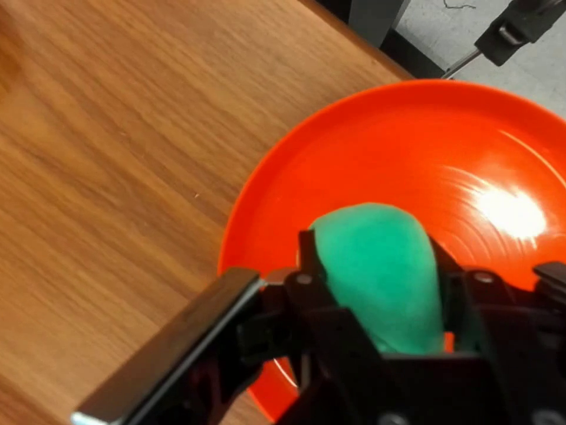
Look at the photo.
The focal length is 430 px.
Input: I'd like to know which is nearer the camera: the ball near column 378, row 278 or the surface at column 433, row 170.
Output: The ball near column 378, row 278
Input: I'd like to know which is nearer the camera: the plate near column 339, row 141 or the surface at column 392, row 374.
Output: The surface at column 392, row 374
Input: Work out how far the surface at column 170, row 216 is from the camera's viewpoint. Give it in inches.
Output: About 9.5 inches
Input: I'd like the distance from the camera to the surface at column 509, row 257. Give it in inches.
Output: About 8.4 inches
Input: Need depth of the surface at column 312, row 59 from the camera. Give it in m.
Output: About 0.221 metres
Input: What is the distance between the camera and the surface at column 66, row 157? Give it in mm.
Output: About 244 millimetres
